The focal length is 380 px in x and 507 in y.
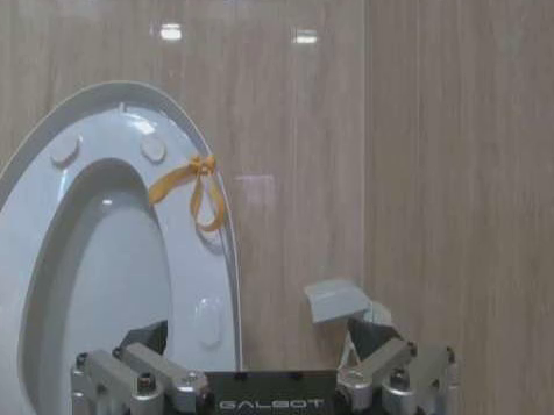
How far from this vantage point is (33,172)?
1.703 feet

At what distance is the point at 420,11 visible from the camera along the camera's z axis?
616mm

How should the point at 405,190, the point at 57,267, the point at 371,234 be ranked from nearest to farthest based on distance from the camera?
the point at 57,267 < the point at 405,190 < the point at 371,234

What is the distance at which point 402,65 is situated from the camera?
26.86 inches

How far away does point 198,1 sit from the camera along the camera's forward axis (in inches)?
32.71

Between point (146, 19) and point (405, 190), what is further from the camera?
point (146, 19)

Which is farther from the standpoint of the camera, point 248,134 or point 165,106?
point 248,134

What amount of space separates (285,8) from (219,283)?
55.8cm

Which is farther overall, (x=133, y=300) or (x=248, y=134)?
(x=248, y=134)

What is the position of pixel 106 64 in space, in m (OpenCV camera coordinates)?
(-0.379, -0.239, 0.808)

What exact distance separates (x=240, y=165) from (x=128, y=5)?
14.36 inches

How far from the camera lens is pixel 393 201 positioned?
0.708 meters

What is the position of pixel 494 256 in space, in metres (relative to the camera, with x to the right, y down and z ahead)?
(0.241, 0.041, 0.439)

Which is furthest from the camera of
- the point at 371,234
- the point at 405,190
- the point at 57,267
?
the point at 371,234

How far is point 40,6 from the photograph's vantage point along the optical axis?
2.583 ft

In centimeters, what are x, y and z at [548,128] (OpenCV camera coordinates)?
(25.0, -5.5, 36.8)

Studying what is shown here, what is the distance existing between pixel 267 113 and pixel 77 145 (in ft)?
1.384

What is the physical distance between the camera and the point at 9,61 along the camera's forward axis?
2.561 ft

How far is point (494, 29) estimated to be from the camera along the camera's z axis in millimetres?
447

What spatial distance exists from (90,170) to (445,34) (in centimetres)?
52.7

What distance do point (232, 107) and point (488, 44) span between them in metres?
0.514

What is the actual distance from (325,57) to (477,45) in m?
0.417

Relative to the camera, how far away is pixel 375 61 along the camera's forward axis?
80.5 centimetres
